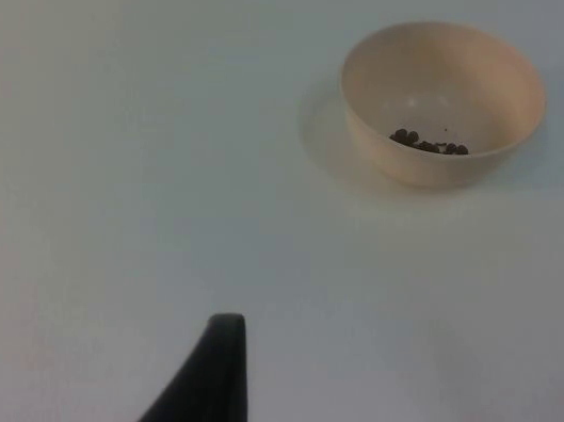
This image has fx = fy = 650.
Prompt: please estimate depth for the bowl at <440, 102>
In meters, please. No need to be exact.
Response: 0.54

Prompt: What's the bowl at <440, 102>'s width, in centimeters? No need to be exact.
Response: 14

